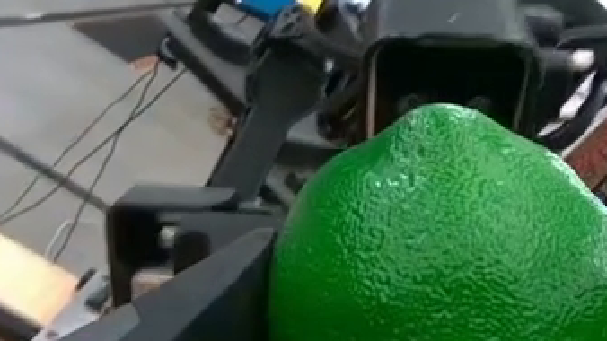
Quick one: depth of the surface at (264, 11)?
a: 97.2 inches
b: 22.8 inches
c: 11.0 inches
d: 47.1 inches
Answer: d
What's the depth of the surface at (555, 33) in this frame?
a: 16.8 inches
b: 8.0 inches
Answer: b
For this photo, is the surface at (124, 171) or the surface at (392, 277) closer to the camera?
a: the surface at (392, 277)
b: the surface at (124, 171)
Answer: a
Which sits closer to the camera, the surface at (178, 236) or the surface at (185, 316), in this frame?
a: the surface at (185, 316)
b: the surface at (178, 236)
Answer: a
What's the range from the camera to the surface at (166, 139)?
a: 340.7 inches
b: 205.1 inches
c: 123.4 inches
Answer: c
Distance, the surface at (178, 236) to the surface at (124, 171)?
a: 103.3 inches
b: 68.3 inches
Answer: a
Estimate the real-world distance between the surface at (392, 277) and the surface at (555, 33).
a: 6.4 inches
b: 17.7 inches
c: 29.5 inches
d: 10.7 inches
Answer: a
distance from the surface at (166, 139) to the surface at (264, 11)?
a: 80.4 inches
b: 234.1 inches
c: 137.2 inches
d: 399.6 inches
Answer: a
